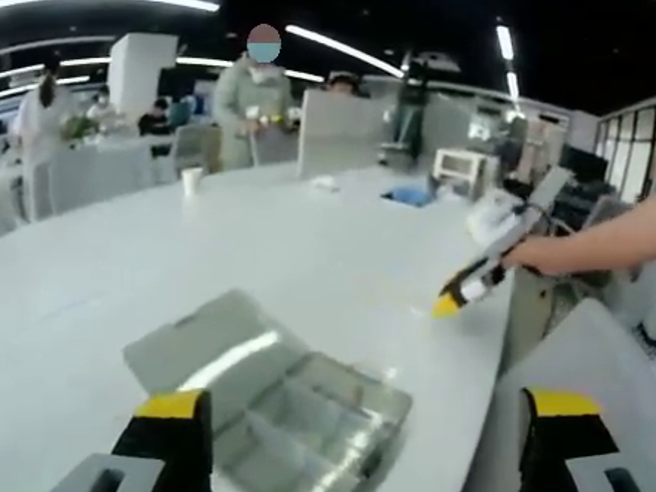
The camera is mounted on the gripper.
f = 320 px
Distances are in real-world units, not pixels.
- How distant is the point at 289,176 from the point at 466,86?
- 5.30 m
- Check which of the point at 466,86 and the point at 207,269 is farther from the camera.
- the point at 466,86
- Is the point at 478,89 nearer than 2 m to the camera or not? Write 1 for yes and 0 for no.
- 0
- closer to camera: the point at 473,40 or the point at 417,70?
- the point at 417,70
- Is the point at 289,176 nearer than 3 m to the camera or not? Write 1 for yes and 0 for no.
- 1
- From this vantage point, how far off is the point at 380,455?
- 0.21 m
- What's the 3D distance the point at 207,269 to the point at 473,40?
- 4.96 m
